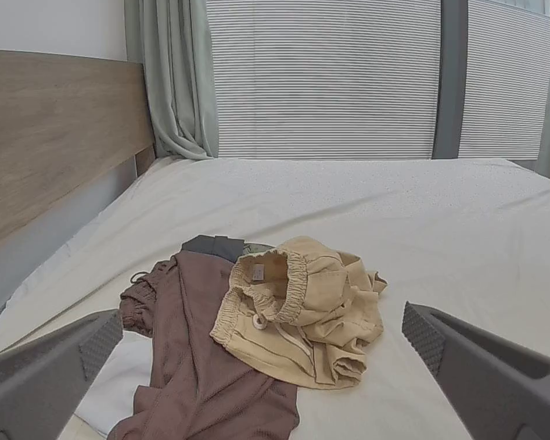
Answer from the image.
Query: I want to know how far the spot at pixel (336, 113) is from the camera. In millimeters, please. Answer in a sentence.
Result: The spot at pixel (336, 113) lies at roughly 1517 millimeters from the camera.
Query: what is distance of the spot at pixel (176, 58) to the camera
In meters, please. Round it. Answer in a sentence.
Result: The spot at pixel (176, 58) lies at roughly 1.16 meters from the camera.
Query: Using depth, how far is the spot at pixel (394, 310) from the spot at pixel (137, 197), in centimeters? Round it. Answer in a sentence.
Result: Measured point to point, the spot at pixel (394, 310) and the spot at pixel (137, 197) are 83 centimeters apart.
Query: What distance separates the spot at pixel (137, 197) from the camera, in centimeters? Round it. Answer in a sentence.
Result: Relative to the camera, the spot at pixel (137, 197) sits at a depth of 95 centimeters.
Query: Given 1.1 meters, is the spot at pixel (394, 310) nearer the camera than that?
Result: Yep.
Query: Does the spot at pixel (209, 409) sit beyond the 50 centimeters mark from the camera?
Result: Nope.
